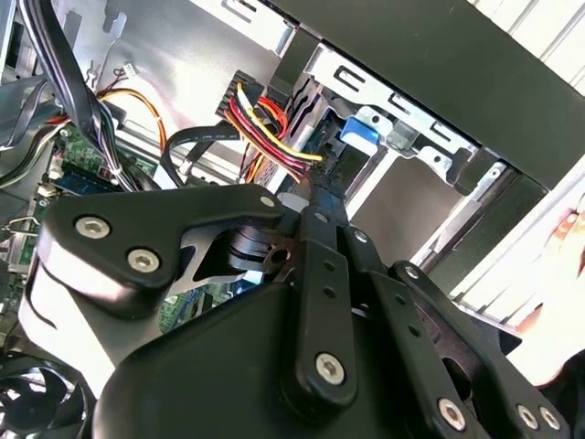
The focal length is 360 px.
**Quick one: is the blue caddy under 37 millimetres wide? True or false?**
True

